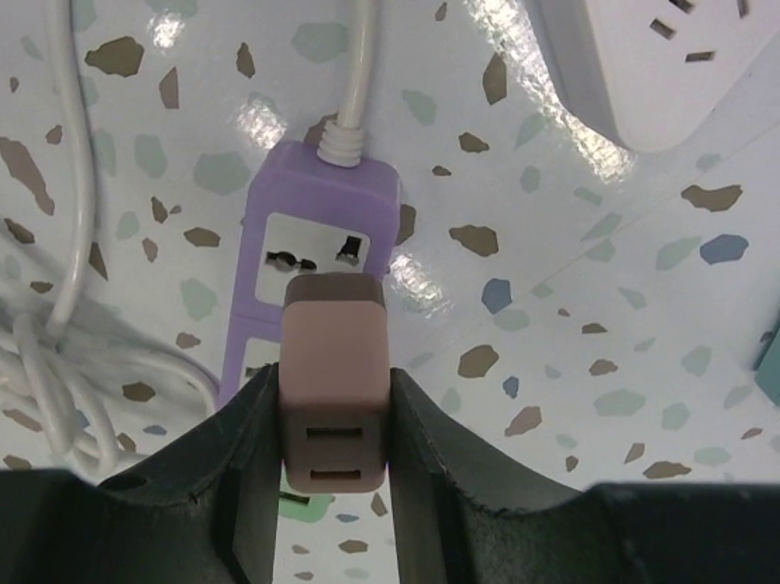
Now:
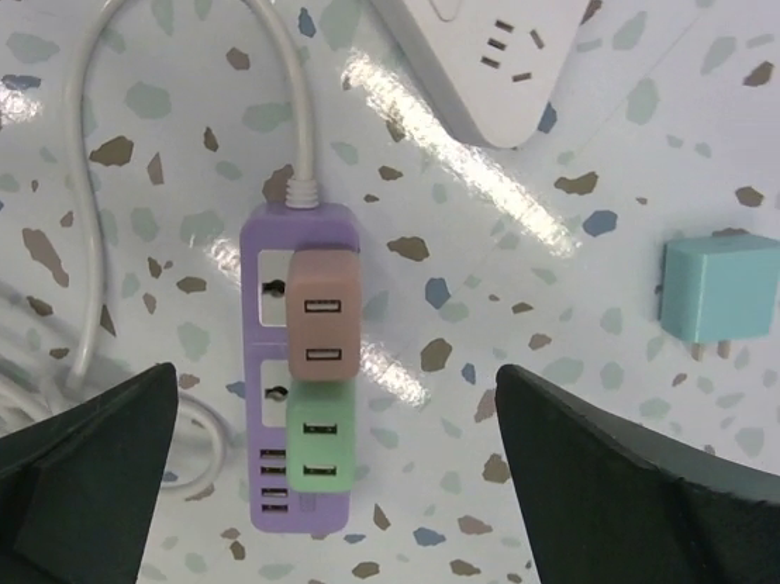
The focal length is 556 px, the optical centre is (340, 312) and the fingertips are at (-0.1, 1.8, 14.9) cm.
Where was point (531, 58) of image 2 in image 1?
[723, 30]
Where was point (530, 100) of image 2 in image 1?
[699, 92]
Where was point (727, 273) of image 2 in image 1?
out of view
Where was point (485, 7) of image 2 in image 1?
out of view
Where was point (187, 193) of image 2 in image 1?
[209, 126]
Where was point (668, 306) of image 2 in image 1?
[769, 358]
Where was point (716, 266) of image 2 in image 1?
out of view
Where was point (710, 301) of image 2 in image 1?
out of view
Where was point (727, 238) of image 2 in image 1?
out of view
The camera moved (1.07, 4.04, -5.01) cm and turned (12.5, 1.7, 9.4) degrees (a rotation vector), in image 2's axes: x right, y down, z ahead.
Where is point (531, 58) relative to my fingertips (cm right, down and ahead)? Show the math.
Match in image 1: (723, 30)
Lens distortion: small
Without the rotation = (723, 30) rotated by (-12.5, -1.7, -9.4) degrees = (631, 123)
Parallax in x = 631 - 531 = 100 px
Pixels from centre = 631 - 340 = 291 px
Depth = (focal length * move right - pixels from centre * move ahead) / parallax = (556 * 1.07 - 291 * (-5.01)) / 100 = (594.92 - (-1457.91)) / 100 = 2052.83 / 100 = 20.5 cm
Right of the camera ~ 7.2 cm
Down from the camera ~ -9.5 cm
From the fingertips = (right, down, depth) - fingertips = (7.2, -9.5, 20.5) - (-0.1, 1.8, 14.9) = (7.3, -11.3, 5.6) cm
Between the fingers? no
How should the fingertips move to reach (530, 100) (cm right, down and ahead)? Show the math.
Match in image 1: (699, 92)
Lens distortion: small
Without the rotation = (699, 92) rotated by (-12.5, -1.7, -9.4) degrees = (625, 177)
Parallax in x = 625 - 530 = 95 px
Pixels from centre = 625 - 340 = 285 px
Depth = (focal length * move right - pixels from centre * move ahead) / parallax = (556 * 1.07 - 285 * (-5.01)) / 95 = (594.92 - (-1427.85)) / 95 = 2022.77 / 95 = 21.3 cm
Right of the camera = (x - centre x) * depth / focal length = (530 - 340) * 21.3 / 556 = 7.3 cm
Down from the camera = (y - centre y) * depth / focal length = (100 - 312) * 21.3 / 556 = -8.1 cm
From the fingertips = (right, down, depth) - fingertips = (7.3, -8.1, 21.3) - (-0.1, 1.8, 14.9) = (7.4, -9.9, 6.4) cm
Between the fingers? no
